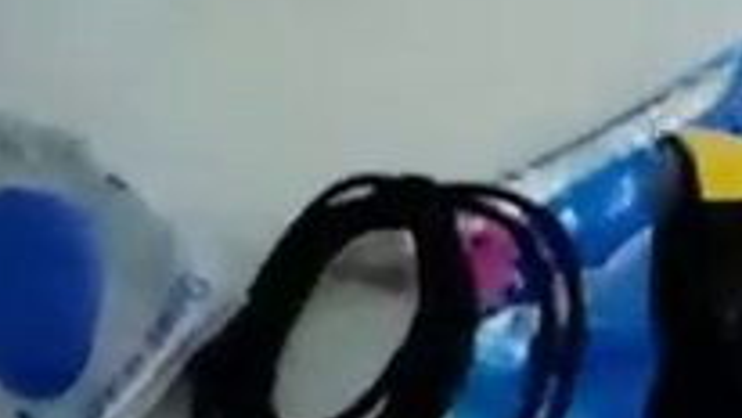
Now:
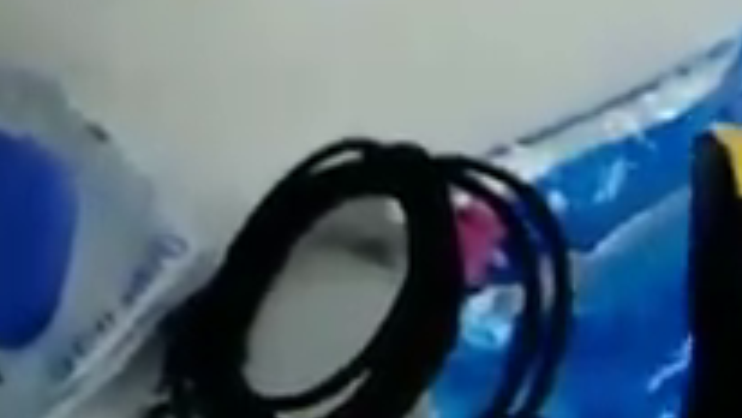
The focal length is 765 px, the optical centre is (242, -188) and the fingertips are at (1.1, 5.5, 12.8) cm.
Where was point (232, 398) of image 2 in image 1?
out of view
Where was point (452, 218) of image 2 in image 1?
[462, 244]
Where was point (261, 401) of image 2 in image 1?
out of view
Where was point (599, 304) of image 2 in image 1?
[612, 319]
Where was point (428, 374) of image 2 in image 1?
[448, 397]
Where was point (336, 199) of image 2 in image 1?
[351, 234]
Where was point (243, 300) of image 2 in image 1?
[269, 335]
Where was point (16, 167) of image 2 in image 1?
[42, 222]
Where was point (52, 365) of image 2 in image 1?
[85, 410]
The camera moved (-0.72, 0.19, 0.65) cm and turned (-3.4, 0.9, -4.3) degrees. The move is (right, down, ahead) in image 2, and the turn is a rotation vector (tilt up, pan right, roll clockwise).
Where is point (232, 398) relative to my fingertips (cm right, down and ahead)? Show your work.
In image 1: out of view, so can't triangulate
Depth by eye: about 15.9 cm
Right of the camera: about -0.3 cm
Down from the camera: about 15.6 cm
From the fingertips = (right, down, depth) - fingertips = (-0.3, 15.6, 15.9) - (1.1, 5.5, 12.8) = (-1.4, 10.1, 3.1) cm
Between the fingers? no
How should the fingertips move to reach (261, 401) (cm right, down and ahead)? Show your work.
In image 1: out of view, so can't triangulate
Depth by eye: about 15.2 cm
Right of the camera: about 0.5 cm
Down from the camera: about 15.0 cm
From the fingertips = (right, down, depth) - fingertips = (0.5, 15.0, 15.2) - (1.1, 5.5, 12.8) = (-0.6, 9.5, 2.4) cm
Between the fingers? no
